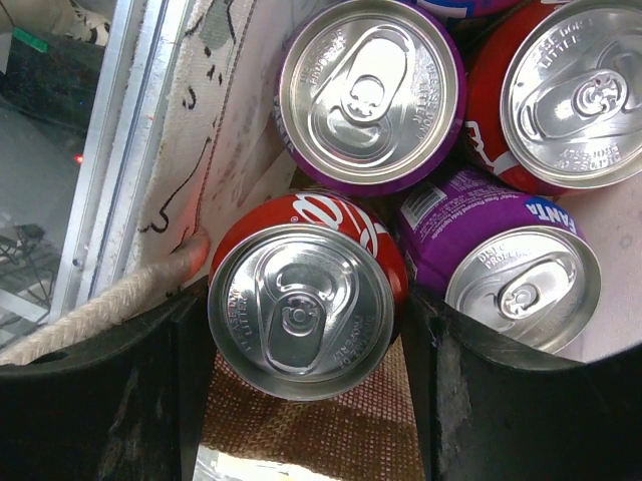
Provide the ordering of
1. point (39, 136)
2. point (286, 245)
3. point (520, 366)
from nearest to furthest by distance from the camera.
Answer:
point (520, 366) → point (286, 245) → point (39, 136)

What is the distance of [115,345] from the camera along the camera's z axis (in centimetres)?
7.9

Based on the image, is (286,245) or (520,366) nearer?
(520,366)

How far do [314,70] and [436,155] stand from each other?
1.80 inches

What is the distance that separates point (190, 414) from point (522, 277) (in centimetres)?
10.2

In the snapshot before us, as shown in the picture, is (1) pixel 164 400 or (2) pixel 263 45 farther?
(2) pixel 263 45

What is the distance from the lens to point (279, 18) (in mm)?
126

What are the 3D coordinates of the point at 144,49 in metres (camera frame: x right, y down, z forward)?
(-0.110, -0.113, 0.235)

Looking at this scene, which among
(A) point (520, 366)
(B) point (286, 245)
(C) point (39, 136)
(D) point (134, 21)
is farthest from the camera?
(C) point (39, 136)

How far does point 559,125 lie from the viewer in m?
0.116

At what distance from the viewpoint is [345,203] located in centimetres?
12.0

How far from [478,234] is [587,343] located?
76 mm

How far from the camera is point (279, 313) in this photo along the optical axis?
0.108 metres

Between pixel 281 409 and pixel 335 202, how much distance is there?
0.076 meters

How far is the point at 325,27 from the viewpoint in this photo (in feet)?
0.382

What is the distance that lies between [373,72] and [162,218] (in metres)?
0.074

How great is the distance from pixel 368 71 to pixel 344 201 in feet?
0.130

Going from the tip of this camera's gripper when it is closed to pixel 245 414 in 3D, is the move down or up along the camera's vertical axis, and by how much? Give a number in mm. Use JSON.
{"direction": "down", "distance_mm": 42}

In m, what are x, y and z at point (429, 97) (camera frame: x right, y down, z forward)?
(0.030, -0.042, 0.117)

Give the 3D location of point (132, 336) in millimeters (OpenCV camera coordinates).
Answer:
(-42, 21, 85)

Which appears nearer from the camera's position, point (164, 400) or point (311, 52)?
point (164, 400)

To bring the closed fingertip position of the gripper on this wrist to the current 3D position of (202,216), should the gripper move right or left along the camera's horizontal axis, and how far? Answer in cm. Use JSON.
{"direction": "left", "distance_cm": 3.7}

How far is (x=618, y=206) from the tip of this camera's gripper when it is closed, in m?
0.123

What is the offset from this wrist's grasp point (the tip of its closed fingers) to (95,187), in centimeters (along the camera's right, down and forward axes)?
(-15.6, -5.1, 11.8)

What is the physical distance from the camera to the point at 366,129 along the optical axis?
12.2 centimetres

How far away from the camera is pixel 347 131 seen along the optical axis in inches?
4.86

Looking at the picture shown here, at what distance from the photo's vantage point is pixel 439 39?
112mm
